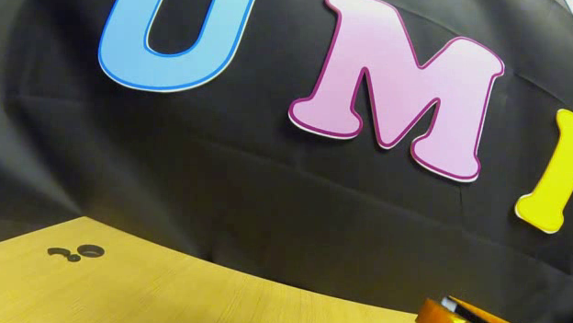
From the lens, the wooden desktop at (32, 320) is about 20 cm away.
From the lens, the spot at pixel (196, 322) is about 34 cm away.
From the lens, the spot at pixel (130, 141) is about 51 cm away.
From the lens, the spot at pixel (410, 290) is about 52 cm away.
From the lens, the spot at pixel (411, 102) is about 46 cm away.
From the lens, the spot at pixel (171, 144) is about 50 cm away.
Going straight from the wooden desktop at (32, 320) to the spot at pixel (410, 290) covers 66 cm.
